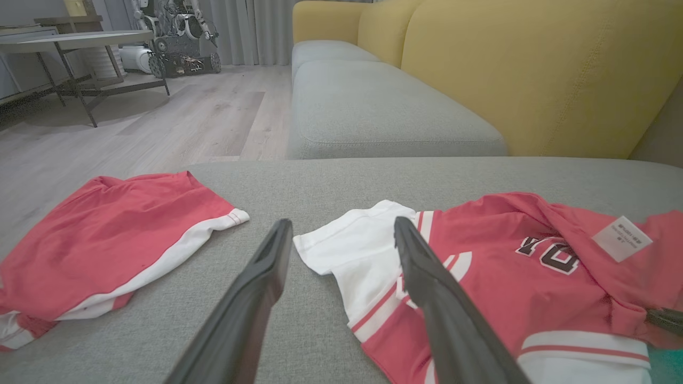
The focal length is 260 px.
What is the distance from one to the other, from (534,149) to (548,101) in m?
0.118

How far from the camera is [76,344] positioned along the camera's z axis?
18.8 cm

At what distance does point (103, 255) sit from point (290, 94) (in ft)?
7.239

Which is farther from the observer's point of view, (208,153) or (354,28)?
(354,28)

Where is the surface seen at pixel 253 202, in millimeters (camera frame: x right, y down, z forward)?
(-110, -1, 328)

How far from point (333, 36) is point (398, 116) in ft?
7.641

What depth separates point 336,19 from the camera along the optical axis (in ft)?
7.993

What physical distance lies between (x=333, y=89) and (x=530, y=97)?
562 mm

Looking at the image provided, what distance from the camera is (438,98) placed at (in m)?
0.838

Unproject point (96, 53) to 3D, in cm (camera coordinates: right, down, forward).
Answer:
(-228.1, -140.3, 229.2)

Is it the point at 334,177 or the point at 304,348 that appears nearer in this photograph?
the point at 304,348

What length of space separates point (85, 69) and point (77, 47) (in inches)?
62.94

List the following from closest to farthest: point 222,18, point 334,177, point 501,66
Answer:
point 334,177 < point 501,66 < point 222,18

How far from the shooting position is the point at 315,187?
0.360m

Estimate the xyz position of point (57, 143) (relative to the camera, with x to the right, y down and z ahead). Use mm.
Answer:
(-1507, -317, 1304)

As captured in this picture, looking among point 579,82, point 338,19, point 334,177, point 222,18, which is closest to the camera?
point 334,177

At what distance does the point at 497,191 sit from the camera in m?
0.354

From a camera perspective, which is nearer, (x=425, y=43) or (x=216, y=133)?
(x=425, y=43)

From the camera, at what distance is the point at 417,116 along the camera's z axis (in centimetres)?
67.9

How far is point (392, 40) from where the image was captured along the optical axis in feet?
5.205

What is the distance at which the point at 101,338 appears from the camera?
0.628ft

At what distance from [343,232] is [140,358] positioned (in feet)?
0.629

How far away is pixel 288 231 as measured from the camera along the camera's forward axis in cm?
9.9
